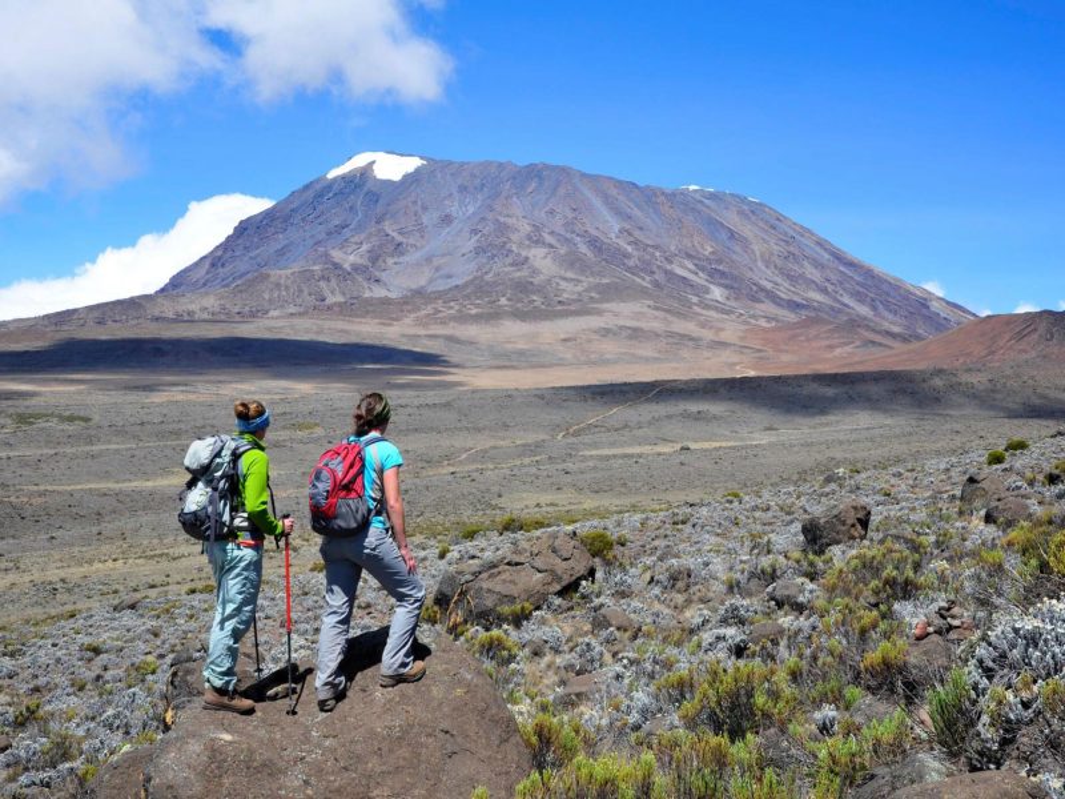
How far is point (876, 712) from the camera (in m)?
4.262
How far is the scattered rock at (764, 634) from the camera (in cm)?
645.1
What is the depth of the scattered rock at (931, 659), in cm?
447.3
